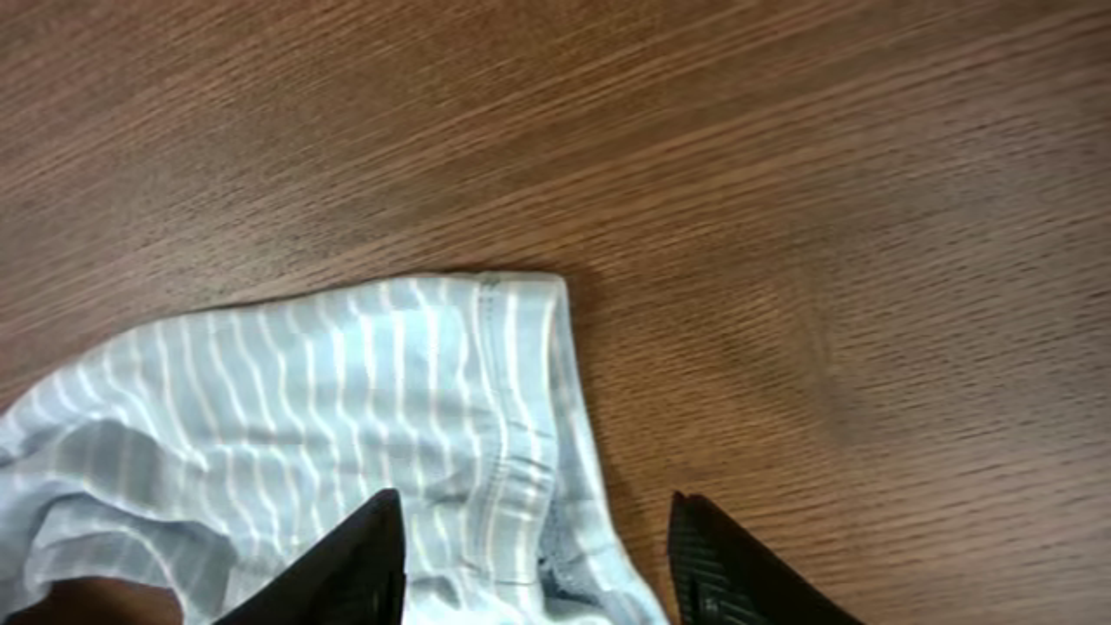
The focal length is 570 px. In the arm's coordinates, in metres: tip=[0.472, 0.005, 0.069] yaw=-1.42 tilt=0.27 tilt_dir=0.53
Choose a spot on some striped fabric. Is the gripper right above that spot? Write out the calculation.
Striped fabric: at (198, 448)
Where the gripper would land: (577, 380)
Offset right in the image: about -0.131 m
Offset up in the image: about -0.032 m
Image right, in the arm's axes = (cos(yaw), sin(yaw)) = (cos(-1.42), sin(-1.42)) = (0.150, -0.989)
Image up, in the arm's axes = (-sin(yaw), cos(yaw)) = (0.989, 0.150)
Move = offset right * image right + offset up * image up = -0.131 * (0.150, -0.989) + (-0.032) * (0.989, 0.150) = (-0.051, 0.125) m
Goal = tip + move = (0.472, 0.005) + (-0.051, 0.125) = (0.421, 0.130) m
Length of the move = sqrt((-0.051)^2 + 0.125^2) = 0.135 m
Lined up (within 0.02 m)? 0.135 >= 0.02, so no
